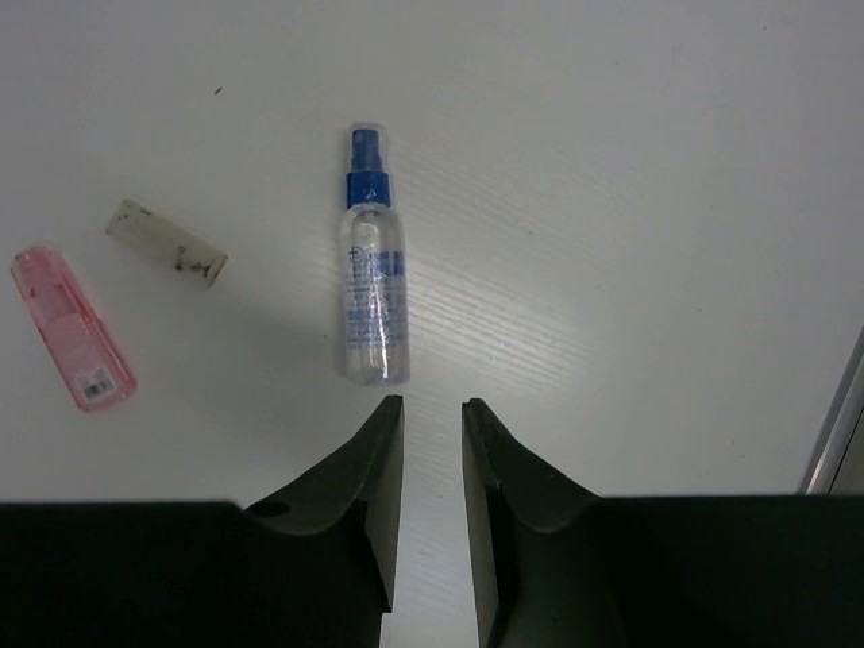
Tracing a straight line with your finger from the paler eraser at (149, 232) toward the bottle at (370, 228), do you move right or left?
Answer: right
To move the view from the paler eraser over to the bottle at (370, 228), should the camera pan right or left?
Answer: right
